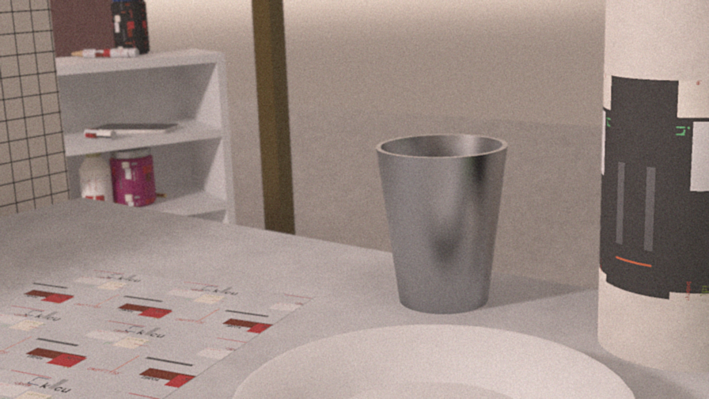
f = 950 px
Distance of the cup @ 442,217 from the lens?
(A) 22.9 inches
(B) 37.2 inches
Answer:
(A)
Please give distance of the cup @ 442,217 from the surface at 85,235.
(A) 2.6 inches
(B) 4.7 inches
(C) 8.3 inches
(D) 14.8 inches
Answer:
(D)
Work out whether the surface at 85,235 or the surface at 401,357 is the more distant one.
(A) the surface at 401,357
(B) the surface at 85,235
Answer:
(B)
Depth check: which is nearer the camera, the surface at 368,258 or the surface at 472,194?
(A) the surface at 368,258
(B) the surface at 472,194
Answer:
(B)
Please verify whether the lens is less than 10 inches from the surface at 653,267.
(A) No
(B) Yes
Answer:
(A)
